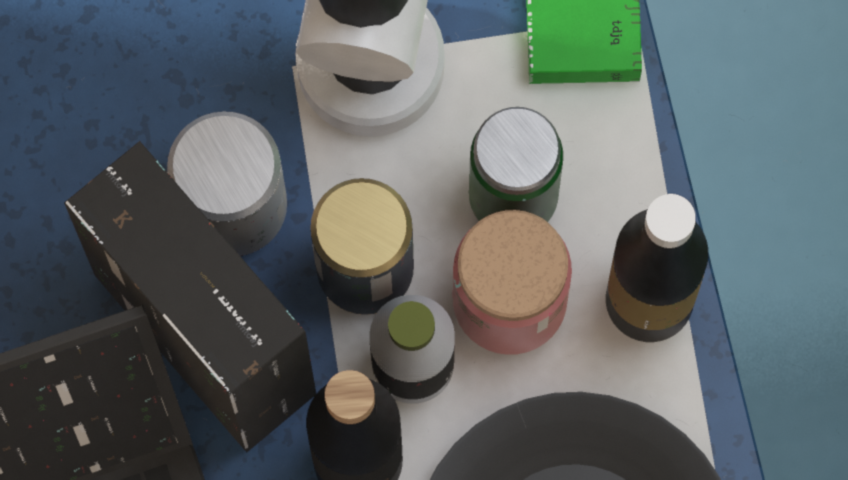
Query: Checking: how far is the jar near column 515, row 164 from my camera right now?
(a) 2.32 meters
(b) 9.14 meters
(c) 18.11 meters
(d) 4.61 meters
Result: a
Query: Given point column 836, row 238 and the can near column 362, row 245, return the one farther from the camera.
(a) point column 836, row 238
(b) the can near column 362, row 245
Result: a
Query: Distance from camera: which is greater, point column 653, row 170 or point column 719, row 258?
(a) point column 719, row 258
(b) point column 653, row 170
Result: a
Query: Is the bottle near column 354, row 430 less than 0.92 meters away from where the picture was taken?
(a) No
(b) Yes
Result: a
